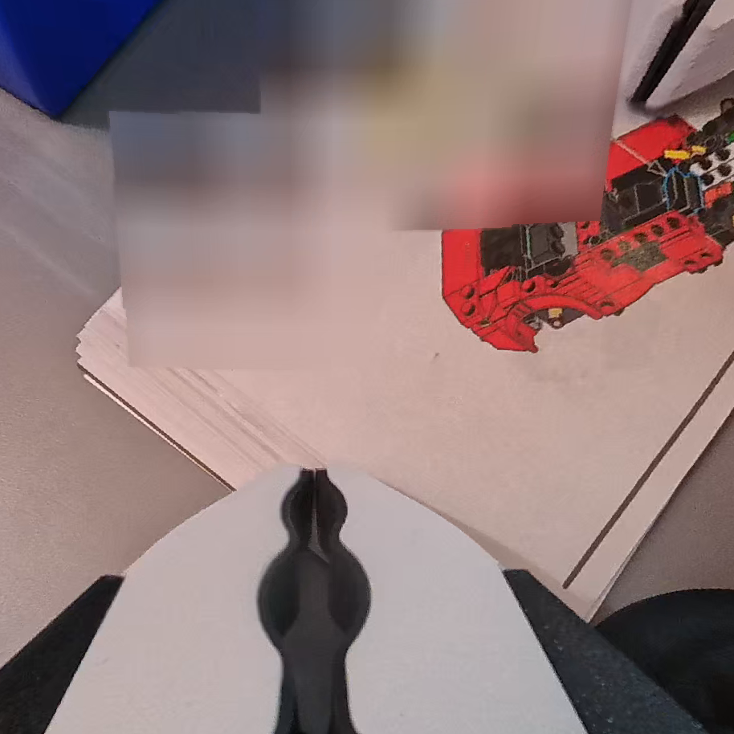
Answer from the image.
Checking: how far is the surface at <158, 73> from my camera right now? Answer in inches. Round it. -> 7 inches
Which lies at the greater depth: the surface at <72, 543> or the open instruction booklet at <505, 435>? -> The open instruction booklet at <505, 435>
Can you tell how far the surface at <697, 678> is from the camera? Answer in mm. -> 120 millimetres
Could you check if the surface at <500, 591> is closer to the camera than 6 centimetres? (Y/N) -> N
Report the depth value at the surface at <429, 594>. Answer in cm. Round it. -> 9 centimetres
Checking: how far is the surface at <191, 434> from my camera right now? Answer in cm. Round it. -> 15 centimetres
